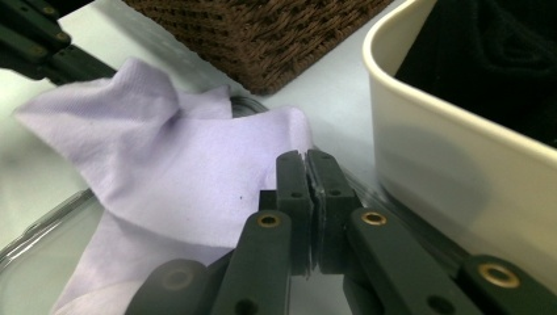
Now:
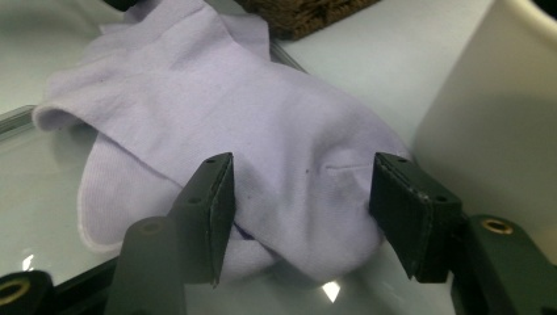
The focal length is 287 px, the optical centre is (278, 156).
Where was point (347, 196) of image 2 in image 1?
hidden
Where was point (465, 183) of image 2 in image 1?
[413, 194]
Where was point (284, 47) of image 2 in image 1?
[264, 102]
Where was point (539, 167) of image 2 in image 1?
[442, 176]
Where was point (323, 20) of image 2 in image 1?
[293, 72]
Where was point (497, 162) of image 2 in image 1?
[419, 175]
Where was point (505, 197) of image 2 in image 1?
[439, 203]
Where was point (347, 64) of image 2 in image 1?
[318, 105]
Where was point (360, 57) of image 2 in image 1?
[329, 95]
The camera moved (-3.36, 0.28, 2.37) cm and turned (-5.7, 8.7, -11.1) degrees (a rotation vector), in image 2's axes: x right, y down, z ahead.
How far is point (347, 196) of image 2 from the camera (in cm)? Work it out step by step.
Match in image 1: hidden, so can't triangulate
Depth ≈ 9.4 cm
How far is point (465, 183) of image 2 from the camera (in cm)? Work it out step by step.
Match in image 1: (413, 194)
Lens distortion: small
With the camera's turn undone = (413, 194) rotated by (5.7, -8.7, 11.1) degrees = (356, 184)
Disparity in x = 356 − 465 = -109 px
Pixels from centre = 356 − 278 = 78 px
Depth = (focal length × move right − pixels from centre × move ahead) ÷ disparity = (287 × (-3.36) − 78 × 2.37) ÷ (-109) = (-964.32 − 184.86) ÷ (-109) = -1149.18 ÷ (-109) = 10.5 cm
